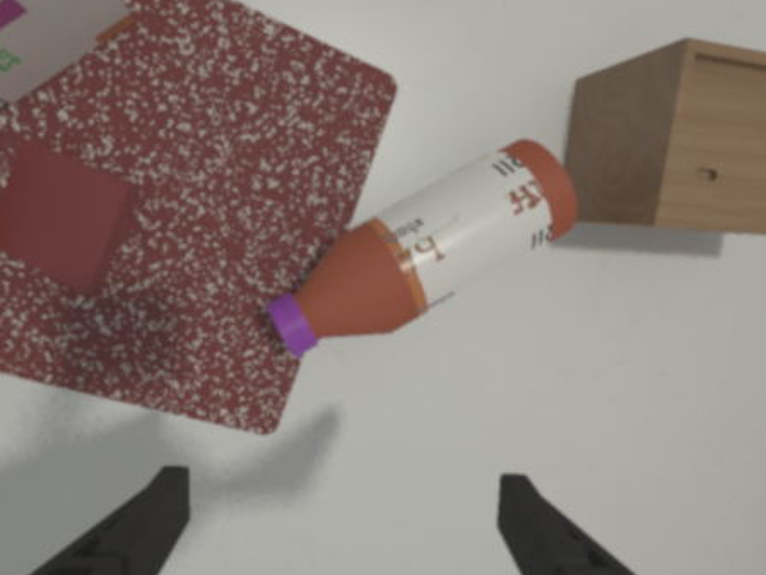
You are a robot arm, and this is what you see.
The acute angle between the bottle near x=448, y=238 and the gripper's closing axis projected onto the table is 29 deg.
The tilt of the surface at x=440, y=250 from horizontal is 8 deg.
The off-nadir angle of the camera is 18 deg.
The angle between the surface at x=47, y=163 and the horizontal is 27 deg.
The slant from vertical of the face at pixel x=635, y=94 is 0 deg.
